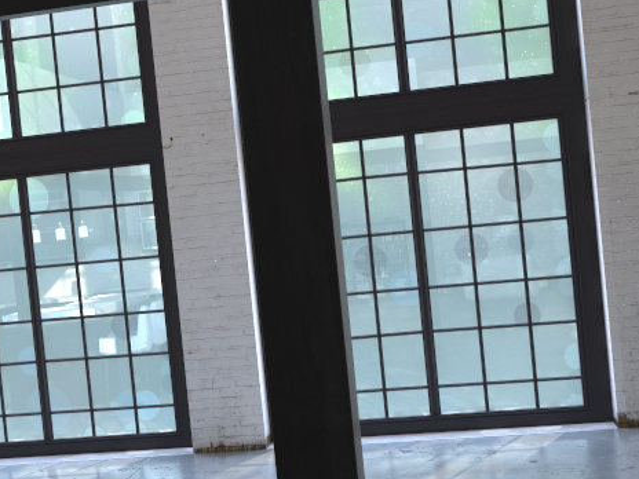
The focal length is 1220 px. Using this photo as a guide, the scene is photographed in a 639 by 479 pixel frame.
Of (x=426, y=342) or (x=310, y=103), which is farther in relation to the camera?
(x=426, y=342)

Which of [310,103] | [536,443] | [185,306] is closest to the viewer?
[310,103]

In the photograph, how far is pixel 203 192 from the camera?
8.96 meters

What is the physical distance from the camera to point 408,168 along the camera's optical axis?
9104mm

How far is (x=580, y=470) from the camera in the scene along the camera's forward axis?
754cm

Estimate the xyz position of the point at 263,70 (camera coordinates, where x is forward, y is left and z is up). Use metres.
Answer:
(2.37, 0.11, 0.33)

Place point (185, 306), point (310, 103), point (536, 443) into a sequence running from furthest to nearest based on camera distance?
point (185, 306) → point (536, 443) → point (310, 103)

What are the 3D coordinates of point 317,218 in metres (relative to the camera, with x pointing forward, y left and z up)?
(2.37, 0.01, 0.04)

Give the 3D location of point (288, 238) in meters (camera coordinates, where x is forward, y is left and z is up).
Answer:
(2.38, 0.06, 0.00)

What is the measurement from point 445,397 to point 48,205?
3366 millimetres

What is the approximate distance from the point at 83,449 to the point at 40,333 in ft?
3.17

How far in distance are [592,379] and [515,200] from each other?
1.39 metres

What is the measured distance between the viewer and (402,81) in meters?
9.07

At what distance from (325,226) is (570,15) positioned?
6946 millimetres

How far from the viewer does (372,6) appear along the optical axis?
9.10m

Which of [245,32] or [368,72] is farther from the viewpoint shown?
[368,72]

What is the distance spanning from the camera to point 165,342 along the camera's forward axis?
9353mm

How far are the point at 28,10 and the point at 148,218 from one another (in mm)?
6834

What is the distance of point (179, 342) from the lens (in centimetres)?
928

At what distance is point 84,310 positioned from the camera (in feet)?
30.9

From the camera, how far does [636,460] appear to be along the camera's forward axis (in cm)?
768

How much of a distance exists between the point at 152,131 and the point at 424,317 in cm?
248

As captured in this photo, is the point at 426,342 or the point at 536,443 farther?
the point at 426,342
